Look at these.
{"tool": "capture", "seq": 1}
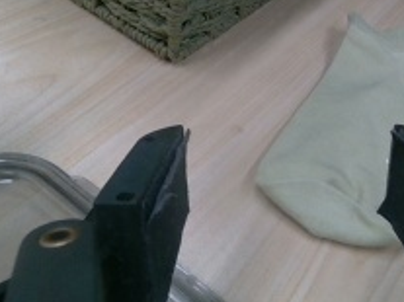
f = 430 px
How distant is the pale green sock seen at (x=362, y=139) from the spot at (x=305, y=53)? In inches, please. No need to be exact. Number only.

3

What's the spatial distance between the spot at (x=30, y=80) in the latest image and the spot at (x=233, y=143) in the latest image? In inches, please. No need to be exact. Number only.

4

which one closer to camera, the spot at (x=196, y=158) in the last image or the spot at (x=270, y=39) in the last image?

spot at (x=196, y=158) in the last image

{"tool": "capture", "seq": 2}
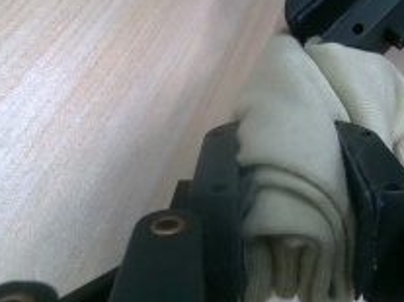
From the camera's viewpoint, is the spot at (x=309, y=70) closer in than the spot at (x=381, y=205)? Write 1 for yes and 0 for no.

0

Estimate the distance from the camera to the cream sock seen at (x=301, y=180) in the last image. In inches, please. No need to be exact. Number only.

3

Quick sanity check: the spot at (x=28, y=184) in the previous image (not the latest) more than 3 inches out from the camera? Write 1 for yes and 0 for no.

1

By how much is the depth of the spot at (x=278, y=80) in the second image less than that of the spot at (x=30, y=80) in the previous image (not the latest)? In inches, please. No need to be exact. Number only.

5

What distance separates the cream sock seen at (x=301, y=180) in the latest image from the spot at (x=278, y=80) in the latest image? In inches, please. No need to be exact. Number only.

1

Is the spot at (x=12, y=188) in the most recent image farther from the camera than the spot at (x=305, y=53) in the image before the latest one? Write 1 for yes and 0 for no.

0

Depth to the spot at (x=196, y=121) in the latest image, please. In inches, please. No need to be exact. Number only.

5

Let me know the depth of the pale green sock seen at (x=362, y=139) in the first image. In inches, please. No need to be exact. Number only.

8

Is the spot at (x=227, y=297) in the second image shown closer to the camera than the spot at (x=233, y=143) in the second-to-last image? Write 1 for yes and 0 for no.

1

